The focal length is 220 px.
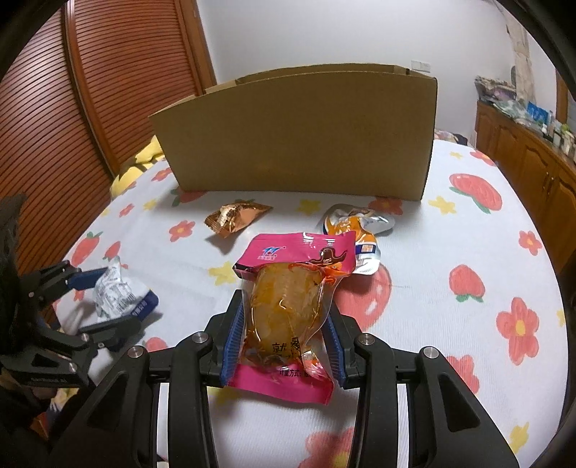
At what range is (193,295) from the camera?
0.535ft

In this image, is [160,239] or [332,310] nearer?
[332,310]

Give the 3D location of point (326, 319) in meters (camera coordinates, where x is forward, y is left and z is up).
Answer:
(0.098, -0.021, -0.038)

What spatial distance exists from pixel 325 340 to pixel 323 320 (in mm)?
10

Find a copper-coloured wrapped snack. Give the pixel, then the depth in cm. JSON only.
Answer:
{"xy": [236, 217], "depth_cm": 19.0}

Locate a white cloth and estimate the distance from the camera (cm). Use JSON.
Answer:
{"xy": [449, 323], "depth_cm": 10.6}

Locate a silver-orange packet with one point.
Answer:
(356, 230)

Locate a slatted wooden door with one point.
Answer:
(108, 89)

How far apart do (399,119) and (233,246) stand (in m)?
0.178

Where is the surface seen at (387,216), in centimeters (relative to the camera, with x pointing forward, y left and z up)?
(17.3, -8.9, 1.9)

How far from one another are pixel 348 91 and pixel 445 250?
147 millimetres

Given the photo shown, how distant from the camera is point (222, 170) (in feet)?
0.786

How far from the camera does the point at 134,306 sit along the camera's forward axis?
136 mm

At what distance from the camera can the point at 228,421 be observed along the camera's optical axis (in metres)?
0.093

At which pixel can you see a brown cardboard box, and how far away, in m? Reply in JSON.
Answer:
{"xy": [295, 136], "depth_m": 0.183}

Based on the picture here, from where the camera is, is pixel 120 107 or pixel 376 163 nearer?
pixel 376 163

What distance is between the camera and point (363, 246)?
14.8 centimetres

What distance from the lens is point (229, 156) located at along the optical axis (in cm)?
22.2

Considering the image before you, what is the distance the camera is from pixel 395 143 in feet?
0.510

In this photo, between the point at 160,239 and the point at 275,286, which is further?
the point at 160,239

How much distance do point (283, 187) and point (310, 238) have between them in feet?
0.369

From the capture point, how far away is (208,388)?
10.9cm
